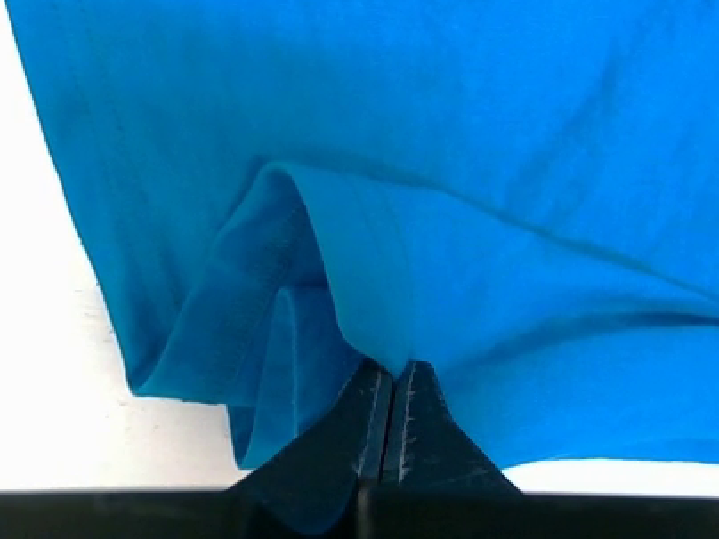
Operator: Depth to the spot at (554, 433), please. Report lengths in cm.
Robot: 21.4 centimetres.
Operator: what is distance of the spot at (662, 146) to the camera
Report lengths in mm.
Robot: 183 millimetres.
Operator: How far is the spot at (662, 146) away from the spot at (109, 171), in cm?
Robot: 14.2 centimetres.
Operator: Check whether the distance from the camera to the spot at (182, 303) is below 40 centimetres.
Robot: Yes.
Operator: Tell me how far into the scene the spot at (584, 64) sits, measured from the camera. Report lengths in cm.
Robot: 17.1 centimetres.
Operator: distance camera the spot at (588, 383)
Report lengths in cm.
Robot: 20.7 centimetres.
